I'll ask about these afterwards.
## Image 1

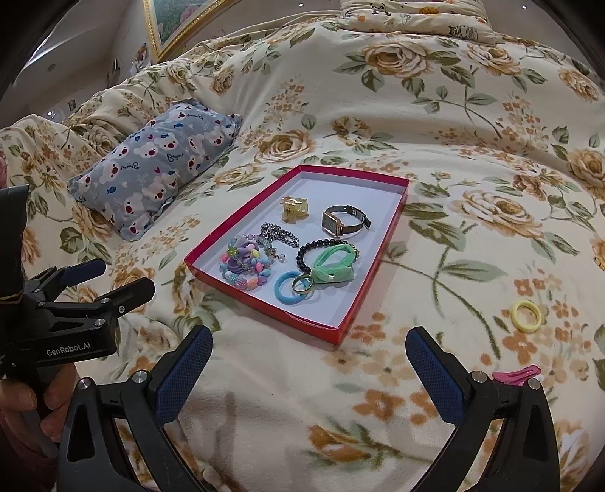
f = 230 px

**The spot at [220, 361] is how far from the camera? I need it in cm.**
About 18.7 cm

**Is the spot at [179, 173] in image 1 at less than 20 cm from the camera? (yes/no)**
No

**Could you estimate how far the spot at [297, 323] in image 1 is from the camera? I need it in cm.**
About 19.1 cm

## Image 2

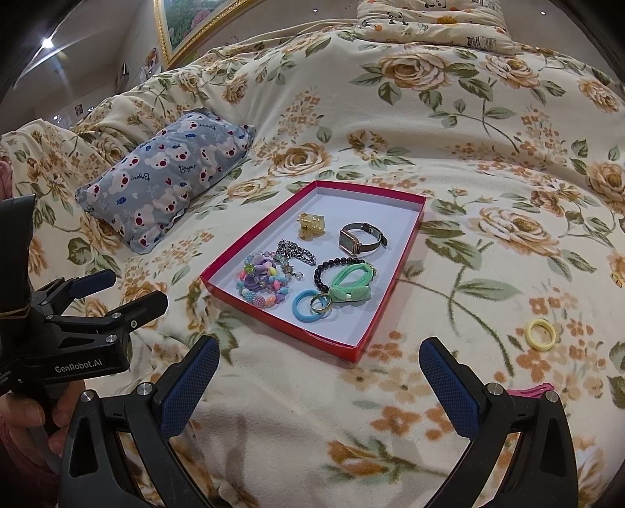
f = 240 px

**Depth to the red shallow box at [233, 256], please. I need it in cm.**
About 32.2 cm

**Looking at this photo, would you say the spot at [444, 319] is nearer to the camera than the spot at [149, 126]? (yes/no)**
Yes

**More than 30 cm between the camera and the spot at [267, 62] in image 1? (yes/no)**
Yes

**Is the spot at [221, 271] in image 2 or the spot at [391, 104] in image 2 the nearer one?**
The spot at [221, 271] in image 2

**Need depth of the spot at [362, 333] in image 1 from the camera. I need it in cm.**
About 19.0 cm

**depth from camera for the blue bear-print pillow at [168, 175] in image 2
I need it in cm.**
About 53.6 cm

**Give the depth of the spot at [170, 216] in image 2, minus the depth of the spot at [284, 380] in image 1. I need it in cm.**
40.3 cm

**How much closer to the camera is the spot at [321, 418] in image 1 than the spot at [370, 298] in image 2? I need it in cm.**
11.4 cm

